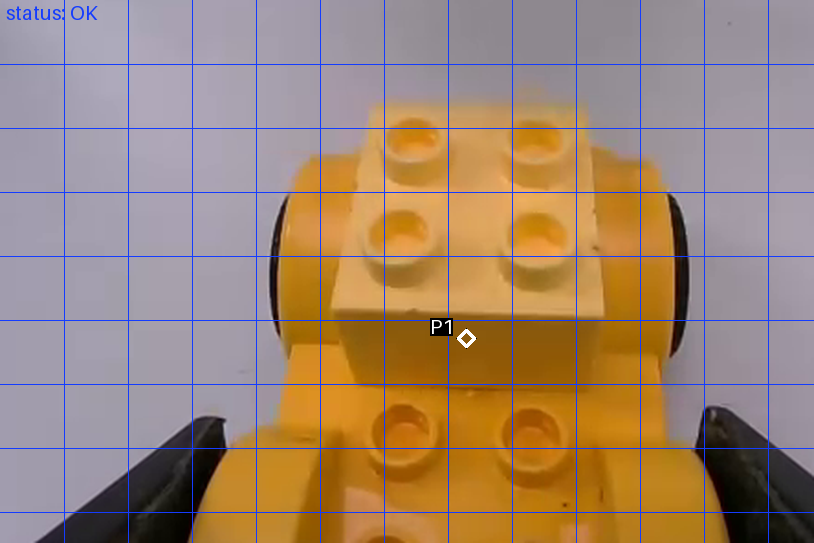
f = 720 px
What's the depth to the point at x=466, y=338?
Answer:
Estimated at 87 millimetres.
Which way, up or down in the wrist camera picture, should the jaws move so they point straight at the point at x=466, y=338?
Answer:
It's up.
